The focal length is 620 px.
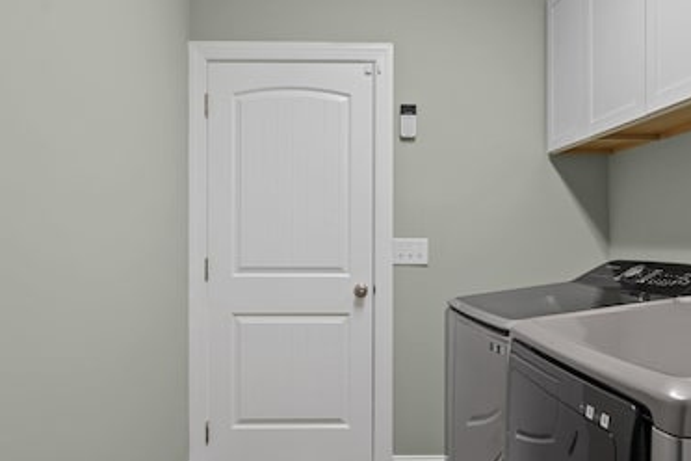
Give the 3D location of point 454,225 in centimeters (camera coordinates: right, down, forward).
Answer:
(51, -2, 292)

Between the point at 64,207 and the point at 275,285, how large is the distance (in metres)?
1.50

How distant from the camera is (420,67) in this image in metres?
2.92

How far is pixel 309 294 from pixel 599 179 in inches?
58.4

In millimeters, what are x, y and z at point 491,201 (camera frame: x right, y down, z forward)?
(689, -134, 2928)

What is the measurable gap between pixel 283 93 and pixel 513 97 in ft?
3.57

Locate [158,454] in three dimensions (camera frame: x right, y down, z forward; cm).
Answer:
(-71, 85, 229)

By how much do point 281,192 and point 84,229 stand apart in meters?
1.36

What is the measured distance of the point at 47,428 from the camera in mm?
1334

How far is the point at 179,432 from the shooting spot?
263cm

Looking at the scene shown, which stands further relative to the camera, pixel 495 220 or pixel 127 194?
pixel 495 220

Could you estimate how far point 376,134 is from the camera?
289cm

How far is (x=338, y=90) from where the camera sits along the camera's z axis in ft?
9.50

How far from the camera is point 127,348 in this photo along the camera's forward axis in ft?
6.33

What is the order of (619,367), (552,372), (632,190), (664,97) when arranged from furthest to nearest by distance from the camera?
1. (632,190)
2. (664,97)
3. (552,372)
4. (619,367)

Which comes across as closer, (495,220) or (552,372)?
(552,372)

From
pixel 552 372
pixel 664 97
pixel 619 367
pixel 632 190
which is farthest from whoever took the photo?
pixel 632 190

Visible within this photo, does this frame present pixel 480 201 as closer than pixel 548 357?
No

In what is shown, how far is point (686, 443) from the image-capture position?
2.53 feet

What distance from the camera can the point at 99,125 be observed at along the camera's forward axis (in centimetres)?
169

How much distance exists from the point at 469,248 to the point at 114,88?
175cm

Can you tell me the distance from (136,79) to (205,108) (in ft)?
2.63

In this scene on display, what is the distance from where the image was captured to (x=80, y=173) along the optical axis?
155 cm
